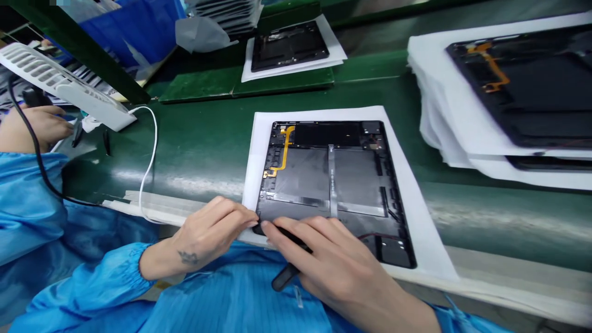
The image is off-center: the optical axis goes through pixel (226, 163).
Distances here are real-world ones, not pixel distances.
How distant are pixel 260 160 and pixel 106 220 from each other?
22.63 inches

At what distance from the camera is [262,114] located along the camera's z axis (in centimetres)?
27.7

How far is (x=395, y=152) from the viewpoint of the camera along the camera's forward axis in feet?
0.631

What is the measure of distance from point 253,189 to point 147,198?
0.626 ft

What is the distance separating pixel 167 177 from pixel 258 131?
20.3cm

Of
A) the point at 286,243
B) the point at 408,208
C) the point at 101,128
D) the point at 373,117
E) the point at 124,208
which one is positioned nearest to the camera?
the point at 286,243

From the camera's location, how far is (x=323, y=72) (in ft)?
0.933

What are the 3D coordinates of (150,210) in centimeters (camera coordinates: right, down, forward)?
(-12.9, 10.6, 24.8)

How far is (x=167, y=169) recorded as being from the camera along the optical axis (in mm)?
284

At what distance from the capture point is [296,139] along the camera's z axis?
9.43 inches

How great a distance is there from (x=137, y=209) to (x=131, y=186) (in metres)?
0.067

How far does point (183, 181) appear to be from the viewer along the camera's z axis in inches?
10.24

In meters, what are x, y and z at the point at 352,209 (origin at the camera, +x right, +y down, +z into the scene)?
(0.151, 0.073, 0.176)

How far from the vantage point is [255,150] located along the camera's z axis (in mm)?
245

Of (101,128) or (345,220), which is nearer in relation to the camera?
(345,220)

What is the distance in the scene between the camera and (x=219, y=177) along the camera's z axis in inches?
9.61

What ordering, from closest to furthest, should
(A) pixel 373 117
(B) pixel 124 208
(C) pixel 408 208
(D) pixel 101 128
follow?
(C) pixel 408 208 → (A) pixel 373 117 → (B) pixel 124 208 → (D) pixel 101 128

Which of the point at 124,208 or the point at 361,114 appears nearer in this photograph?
the point at 361,114

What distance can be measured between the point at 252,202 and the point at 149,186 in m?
0.206

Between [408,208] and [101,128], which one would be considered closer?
[408,208]

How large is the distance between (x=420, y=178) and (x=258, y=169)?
0.623 feet

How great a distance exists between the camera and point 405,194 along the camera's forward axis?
168mm

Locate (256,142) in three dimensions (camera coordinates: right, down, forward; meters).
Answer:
(0.051, -0.048, 0.253)
